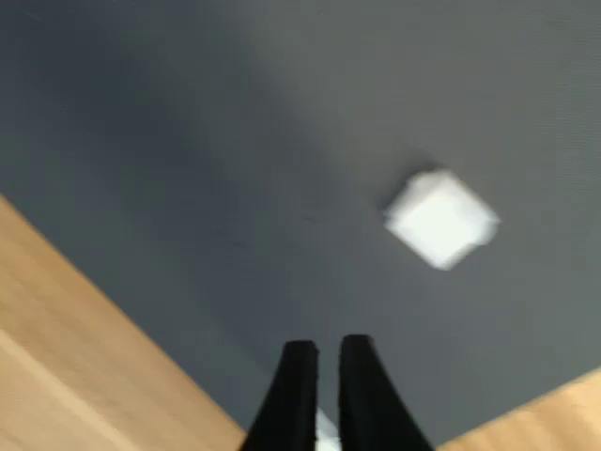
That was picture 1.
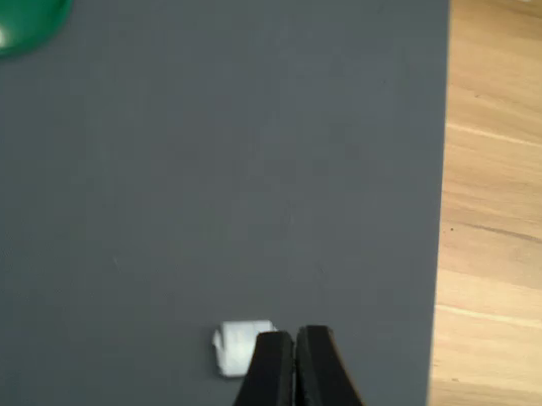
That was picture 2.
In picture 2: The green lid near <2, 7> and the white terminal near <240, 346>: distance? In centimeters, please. 20.8 cm.
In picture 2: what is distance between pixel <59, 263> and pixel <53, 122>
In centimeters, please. 7.1 cm.
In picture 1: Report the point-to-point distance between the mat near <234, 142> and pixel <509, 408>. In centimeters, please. 14.7 cm.
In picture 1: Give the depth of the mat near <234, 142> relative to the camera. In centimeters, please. 17.3 cm.
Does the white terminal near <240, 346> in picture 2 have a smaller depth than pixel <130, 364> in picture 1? No.
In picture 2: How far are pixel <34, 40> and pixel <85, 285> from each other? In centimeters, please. 12.8 cm.
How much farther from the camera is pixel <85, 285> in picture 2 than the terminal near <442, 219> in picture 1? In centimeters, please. 10.3 cm.
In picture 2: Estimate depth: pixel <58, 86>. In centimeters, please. 31.1 cm.
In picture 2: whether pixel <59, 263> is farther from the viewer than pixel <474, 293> No.
